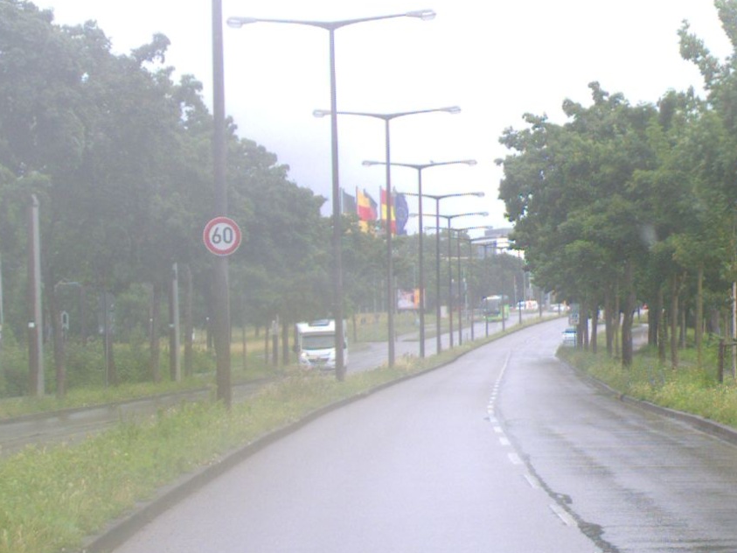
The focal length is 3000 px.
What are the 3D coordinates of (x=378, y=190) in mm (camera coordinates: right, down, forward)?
(164, -1346, 47117)

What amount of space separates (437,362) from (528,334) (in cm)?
152

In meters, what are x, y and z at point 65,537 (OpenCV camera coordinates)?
(-1.93, 1.65, 19.05)

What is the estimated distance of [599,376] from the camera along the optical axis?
4689 cm

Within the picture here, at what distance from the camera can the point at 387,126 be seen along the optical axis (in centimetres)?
4697

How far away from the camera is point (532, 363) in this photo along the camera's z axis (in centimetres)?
4693

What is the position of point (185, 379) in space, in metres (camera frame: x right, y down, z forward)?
(-2.86, 1.60, 47.01)

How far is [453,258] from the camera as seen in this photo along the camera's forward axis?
4701 cm

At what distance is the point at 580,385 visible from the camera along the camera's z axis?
46.9 m

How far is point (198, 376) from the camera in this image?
154 feet

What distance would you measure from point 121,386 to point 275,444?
798 centimetres

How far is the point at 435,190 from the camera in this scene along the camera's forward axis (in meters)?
47.0

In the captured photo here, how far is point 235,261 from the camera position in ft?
154

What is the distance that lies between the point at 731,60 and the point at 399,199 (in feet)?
22.9

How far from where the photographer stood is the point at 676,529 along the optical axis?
46999 millimetres
